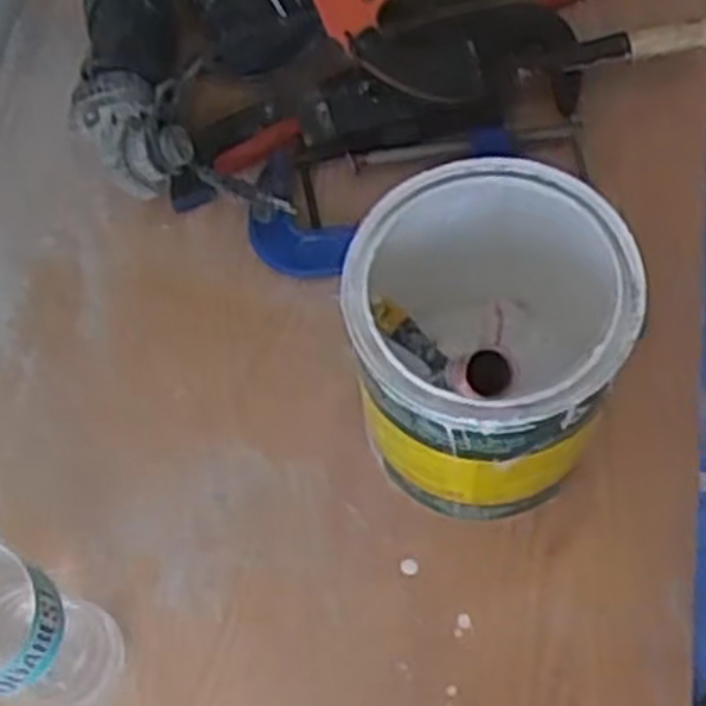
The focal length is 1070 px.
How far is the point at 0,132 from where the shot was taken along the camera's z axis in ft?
2.915

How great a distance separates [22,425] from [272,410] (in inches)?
7.33

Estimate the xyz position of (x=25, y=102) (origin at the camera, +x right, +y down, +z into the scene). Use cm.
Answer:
(-27.0, -20.7, 88.1)

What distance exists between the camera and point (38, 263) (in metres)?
0.852

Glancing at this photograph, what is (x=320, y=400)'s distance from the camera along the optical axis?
78.2 cm

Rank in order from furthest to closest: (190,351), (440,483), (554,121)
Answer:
1. (554,121)
2. (190,351)
3. (440,483)

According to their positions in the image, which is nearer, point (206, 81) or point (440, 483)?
point (440, 483)

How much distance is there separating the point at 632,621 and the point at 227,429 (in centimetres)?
31.3

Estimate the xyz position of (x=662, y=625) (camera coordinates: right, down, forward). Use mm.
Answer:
(204, 180, 707)

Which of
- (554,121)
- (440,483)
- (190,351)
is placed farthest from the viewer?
(554,121)

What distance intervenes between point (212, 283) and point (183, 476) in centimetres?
14.7

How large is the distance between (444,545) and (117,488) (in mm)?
236

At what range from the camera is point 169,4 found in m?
0.847

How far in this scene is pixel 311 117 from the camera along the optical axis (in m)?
0.837

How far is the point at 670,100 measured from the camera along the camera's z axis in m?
0.867

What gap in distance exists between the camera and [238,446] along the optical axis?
2.572 ft

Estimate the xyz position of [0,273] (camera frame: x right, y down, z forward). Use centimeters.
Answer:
(-28.1, -6.3, 85.0)

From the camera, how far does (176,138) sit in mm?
793

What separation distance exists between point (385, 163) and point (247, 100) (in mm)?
128

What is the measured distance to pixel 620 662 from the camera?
70.2 centimetres

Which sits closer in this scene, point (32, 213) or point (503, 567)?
point (503, 567)

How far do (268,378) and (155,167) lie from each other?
18.0cm
